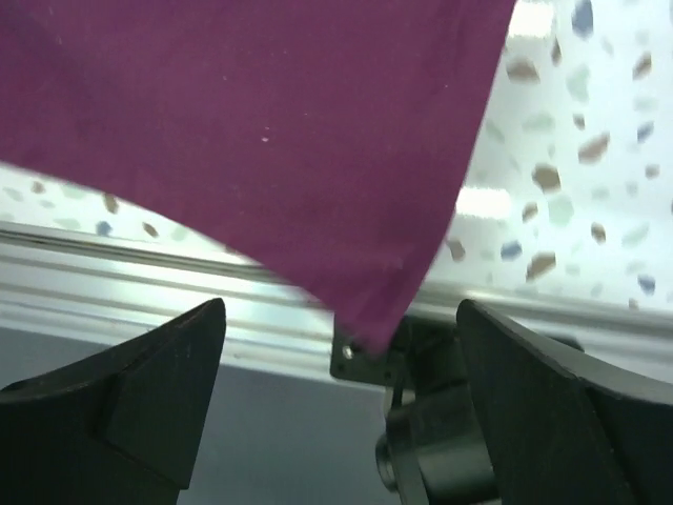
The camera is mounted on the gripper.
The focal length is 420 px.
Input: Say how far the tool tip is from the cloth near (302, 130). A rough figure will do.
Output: Close to 182 mm.
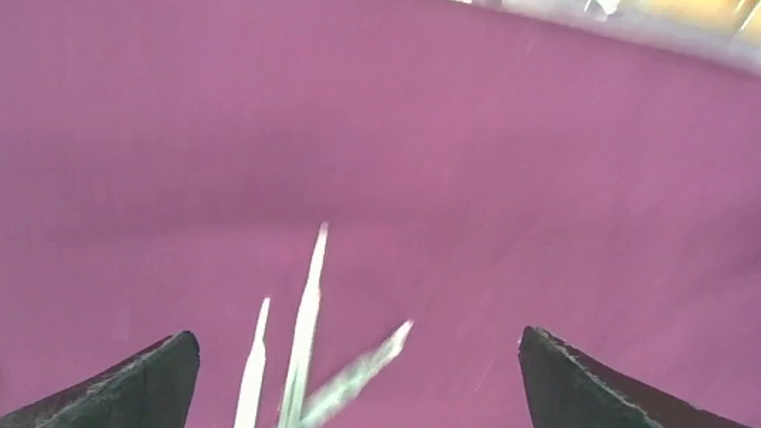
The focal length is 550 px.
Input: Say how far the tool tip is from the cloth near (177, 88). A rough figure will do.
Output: Close to 160 mm.
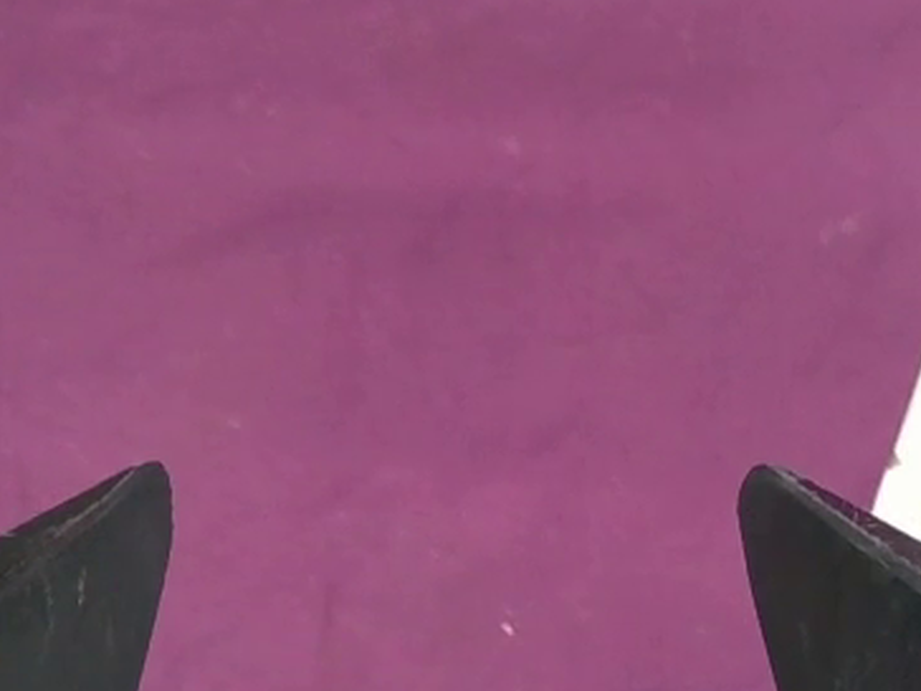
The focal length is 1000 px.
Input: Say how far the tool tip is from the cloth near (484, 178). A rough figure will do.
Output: Close to 176 mm.
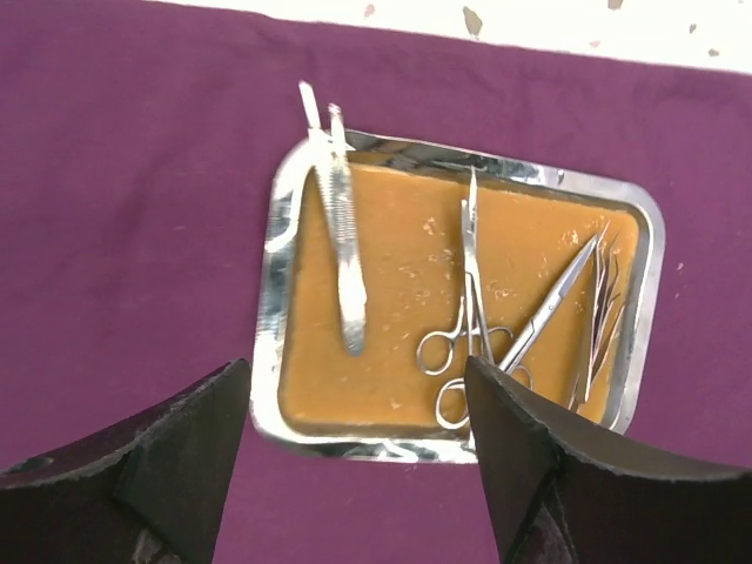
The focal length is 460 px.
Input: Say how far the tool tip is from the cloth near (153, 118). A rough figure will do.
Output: Close to 180 mm.
